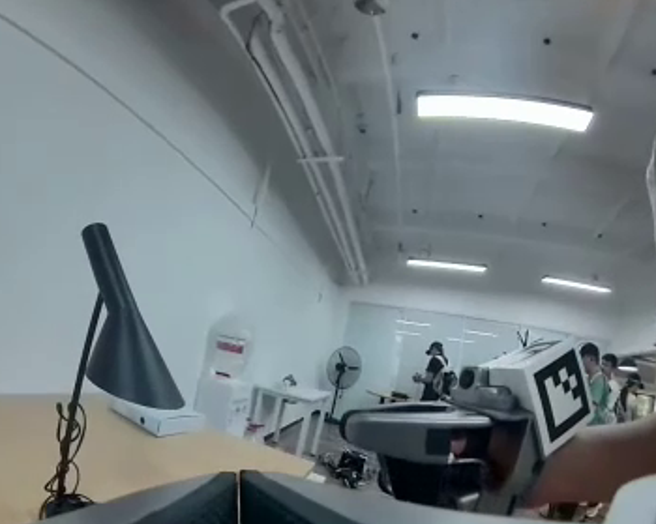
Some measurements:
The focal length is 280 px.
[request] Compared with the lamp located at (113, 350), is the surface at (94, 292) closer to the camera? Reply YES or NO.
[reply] NO
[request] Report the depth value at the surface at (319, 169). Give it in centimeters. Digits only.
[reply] 269.3
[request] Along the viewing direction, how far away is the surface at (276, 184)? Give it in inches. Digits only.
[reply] 113.4
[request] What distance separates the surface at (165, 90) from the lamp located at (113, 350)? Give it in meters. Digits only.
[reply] 1.682
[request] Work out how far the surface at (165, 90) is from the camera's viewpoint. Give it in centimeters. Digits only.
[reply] 137.9
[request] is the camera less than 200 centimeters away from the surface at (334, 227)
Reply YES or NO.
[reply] NO
